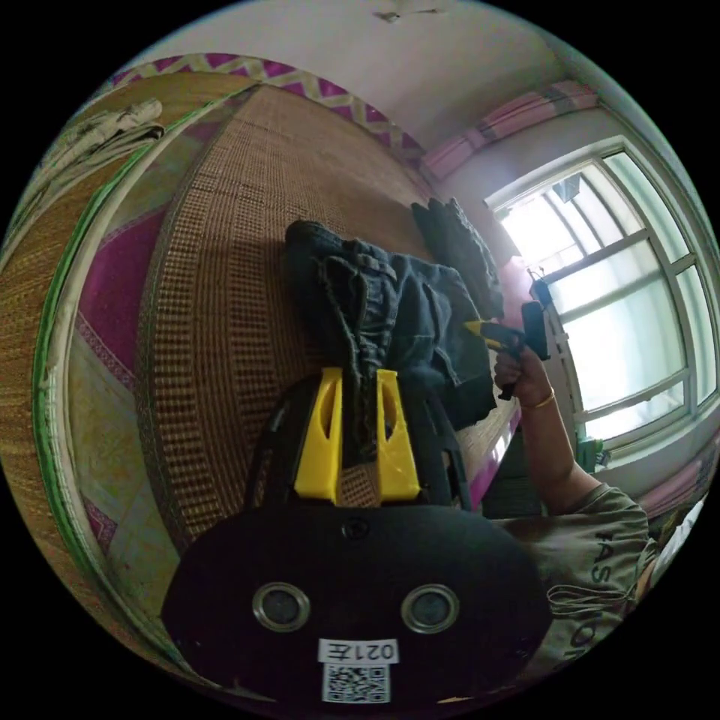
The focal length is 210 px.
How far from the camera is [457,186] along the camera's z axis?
4.254 ft

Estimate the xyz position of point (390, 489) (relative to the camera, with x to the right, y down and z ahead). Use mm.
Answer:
(8, 40, 62)

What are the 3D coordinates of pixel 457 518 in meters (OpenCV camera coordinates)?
(0.026, 0.043, 0.048)

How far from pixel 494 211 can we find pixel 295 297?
1.913m

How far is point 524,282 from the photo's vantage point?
0.940 m

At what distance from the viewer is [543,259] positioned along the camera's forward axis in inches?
47.00

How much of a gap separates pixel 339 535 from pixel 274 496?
27 millimetres

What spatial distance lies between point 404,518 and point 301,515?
28 mm

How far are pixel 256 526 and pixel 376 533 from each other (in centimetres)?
3.4

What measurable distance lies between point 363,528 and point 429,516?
0.060 ft

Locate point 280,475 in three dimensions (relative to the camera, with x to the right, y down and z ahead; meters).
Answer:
(-0.029, 0.037, 0.065)

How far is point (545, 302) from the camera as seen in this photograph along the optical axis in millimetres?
1178

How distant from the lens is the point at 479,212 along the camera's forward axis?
1288 mm

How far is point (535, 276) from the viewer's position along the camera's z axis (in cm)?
123.7

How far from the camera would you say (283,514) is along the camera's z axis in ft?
0.160

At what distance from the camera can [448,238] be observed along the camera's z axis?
0.539m

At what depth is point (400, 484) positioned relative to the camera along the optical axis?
2.50 inches
